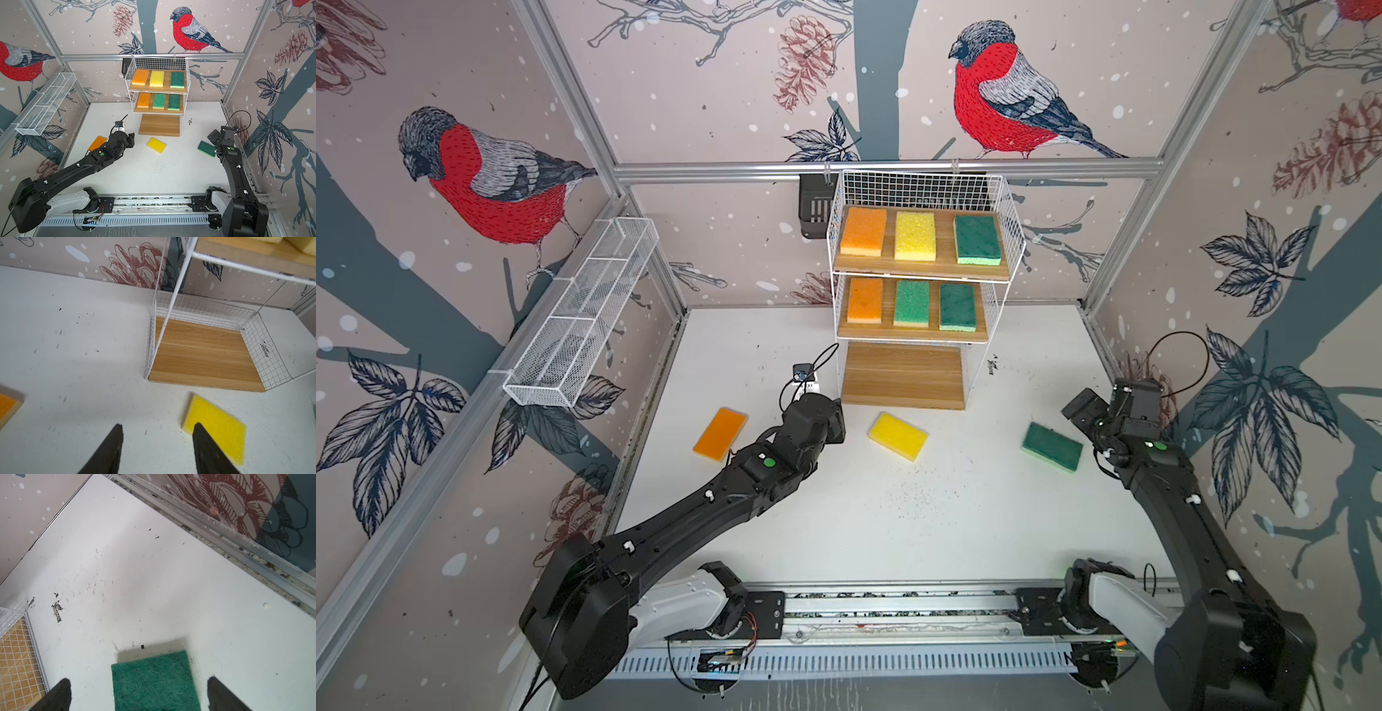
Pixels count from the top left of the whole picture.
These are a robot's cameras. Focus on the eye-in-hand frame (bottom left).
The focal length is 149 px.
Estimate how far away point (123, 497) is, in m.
0.34
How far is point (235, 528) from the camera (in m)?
0.27
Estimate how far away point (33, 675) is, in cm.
28.3
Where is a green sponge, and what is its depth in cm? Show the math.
Pixel: (154, 687)
Endpoints: (113, 689), (193, 682)
Size in pixels = sqrt((193 - 113)^2 + (689 - 682)^2) = 80 px
Physical size: about 11.2 cm
Distance from the camera = focal length * physical size / size in pixels = 149 * 11.2 / 80 = 20.9 cm
